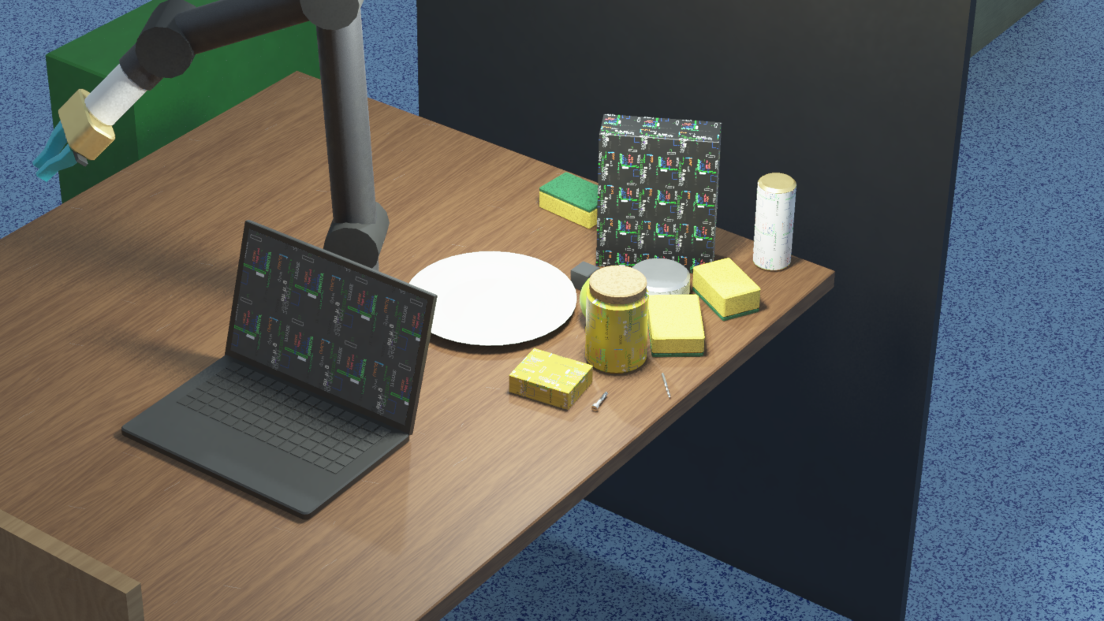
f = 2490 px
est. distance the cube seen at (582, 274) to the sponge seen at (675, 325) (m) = 0.2
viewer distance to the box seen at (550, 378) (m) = 3.2
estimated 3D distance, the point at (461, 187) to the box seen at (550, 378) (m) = 0.5
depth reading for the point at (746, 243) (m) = 3.6
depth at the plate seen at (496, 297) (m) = 3.4
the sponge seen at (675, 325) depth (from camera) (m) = 3.3
